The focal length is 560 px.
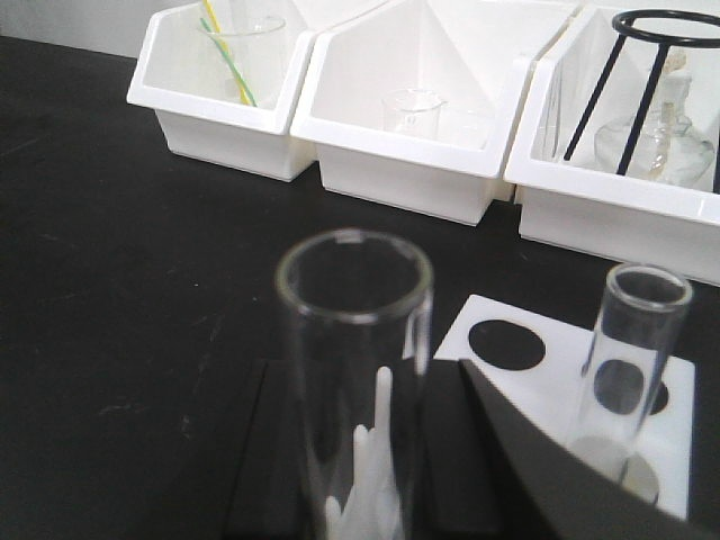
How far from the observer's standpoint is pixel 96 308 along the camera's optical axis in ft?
1.10

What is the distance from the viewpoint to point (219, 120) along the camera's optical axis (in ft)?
1.42

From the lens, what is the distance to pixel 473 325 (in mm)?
181

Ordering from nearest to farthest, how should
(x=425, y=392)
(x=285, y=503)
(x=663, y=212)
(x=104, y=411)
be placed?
1. (x=285, y=503)
2. (x=425, y=392)
3. (x=104, y=411)
4. (x=663, y=212)

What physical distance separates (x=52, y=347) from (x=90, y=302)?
0.04 m

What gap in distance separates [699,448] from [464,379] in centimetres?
20.8

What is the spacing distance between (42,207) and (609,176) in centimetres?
40.5

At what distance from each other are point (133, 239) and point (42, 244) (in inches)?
2.40

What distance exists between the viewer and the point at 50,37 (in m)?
0.82

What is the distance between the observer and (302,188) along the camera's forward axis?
45.6 cm

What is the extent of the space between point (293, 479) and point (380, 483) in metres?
0.02

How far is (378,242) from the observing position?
0.325 feet

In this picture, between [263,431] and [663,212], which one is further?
[663,212]

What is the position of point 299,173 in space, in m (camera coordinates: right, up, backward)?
(-0.051, 0.067, -0.476)

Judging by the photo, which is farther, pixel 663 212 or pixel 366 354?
pixel 663 212

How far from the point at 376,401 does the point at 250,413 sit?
22mm

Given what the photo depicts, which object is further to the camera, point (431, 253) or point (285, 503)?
point (431, 253)

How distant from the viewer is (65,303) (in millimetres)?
341

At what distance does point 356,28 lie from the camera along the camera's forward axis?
438mm

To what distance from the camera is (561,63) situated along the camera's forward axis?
0.38 meters

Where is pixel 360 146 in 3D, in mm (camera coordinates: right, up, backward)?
(1, 73, -388)

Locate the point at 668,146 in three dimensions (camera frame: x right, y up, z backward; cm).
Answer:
(21.3, 7.2, -38.8)

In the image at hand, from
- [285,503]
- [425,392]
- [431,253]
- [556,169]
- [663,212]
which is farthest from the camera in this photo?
[431,253]
